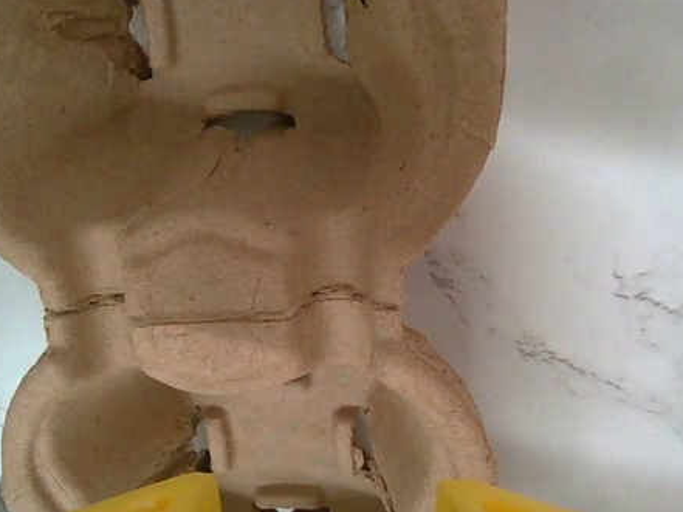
Query: camera to the surface at <234, 419> distance pls
Measure in centimetres. Return JSON.
Result: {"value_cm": 15.6}
Query: Depth estimate for the surface at <24, 33>, please. Measure in centimetres. Return JSON.
Result: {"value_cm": 11.6}
Query: Depth estimate for the surface at <606, 495>, please. Measure in centimetres. Return JSON.
Result: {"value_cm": 17.4}
Query: depth of the surface at <6, 303>
Measure in centimetres. Return JSON.
Result: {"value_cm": 17.7}
